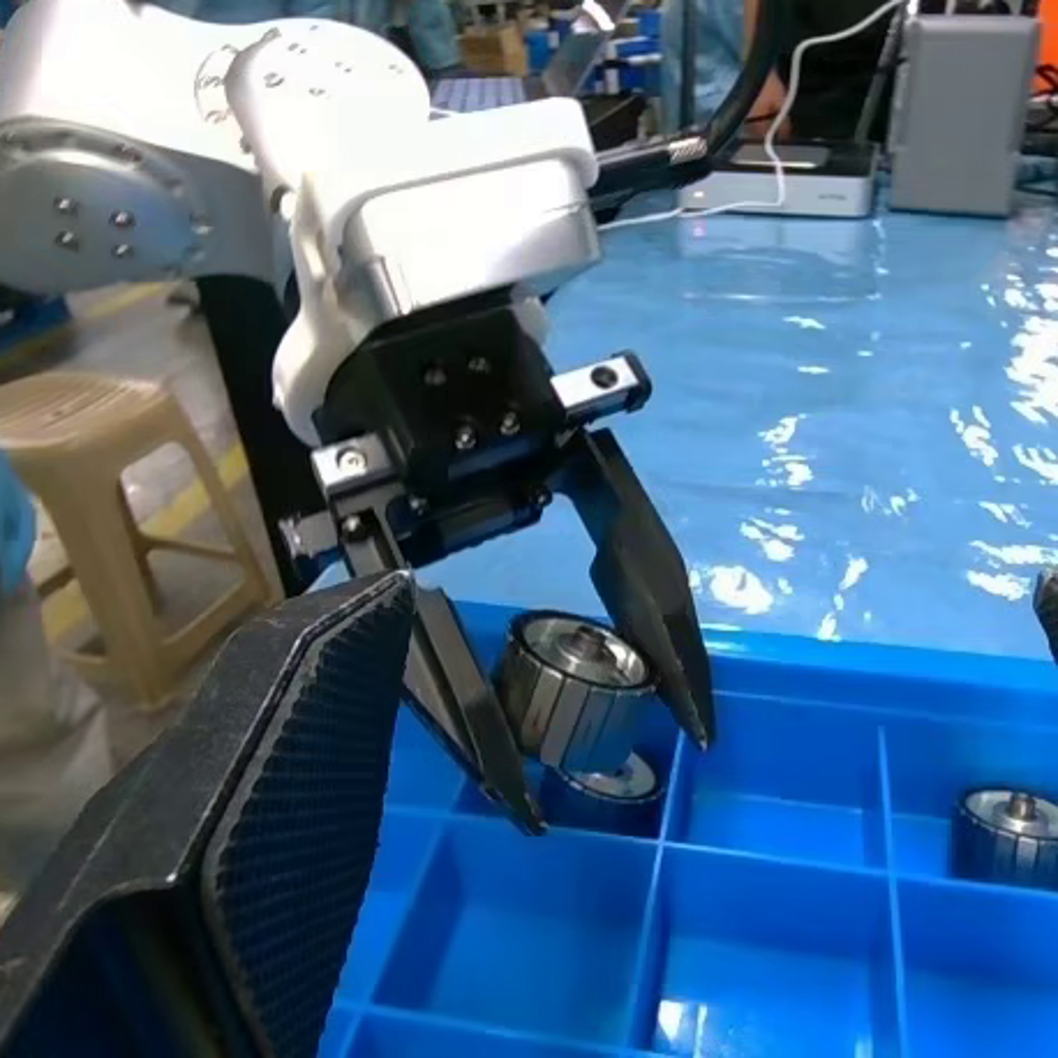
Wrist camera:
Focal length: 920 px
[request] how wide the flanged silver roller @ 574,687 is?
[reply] Approx. 3.0 centimeters.
